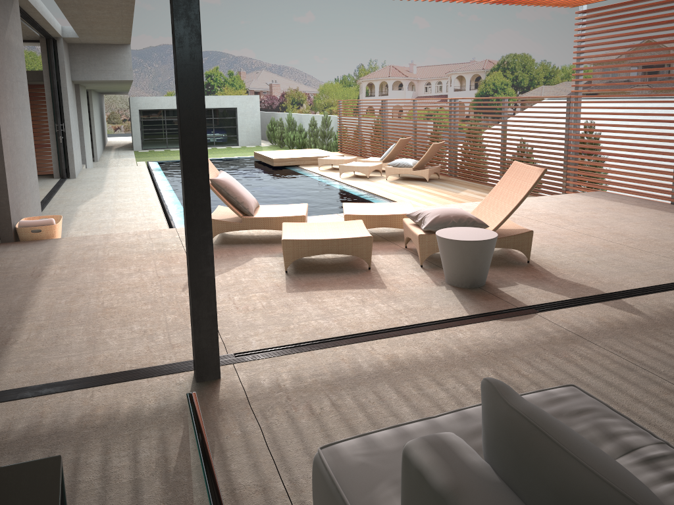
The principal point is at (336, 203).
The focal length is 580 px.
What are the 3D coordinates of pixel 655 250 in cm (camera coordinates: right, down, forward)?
(298, 44, 544)

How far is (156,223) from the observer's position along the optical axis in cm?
851

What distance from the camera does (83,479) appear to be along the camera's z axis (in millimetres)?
2233

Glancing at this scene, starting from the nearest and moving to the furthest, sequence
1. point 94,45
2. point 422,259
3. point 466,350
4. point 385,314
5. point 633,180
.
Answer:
point 466,350 < point 385,314 < point 422,259 < point 633,180 < point 94,45

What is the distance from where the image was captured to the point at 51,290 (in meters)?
4.58

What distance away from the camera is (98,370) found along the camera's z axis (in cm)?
319

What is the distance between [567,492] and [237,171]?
46.4 feet

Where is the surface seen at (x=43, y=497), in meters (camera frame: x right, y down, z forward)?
(-0.35, 0.35, 0.70)

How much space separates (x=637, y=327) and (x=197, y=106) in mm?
2925

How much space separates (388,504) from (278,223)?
4480mm

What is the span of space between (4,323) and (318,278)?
226 centimetres

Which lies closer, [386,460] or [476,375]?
[386,460]

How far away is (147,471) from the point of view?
7.45 feet

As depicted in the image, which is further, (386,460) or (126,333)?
(126,333)

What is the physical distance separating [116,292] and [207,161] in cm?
218

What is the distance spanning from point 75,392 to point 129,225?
5825mm

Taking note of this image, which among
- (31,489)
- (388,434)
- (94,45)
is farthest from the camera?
(94,45)

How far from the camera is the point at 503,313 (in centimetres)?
388

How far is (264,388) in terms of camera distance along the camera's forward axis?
291cm

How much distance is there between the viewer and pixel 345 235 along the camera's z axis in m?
5.07

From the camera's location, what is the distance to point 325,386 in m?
2.91

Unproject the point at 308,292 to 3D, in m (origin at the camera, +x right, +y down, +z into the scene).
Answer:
(-0.22, 0.67, 4.42)

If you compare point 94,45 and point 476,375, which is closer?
point 476,375
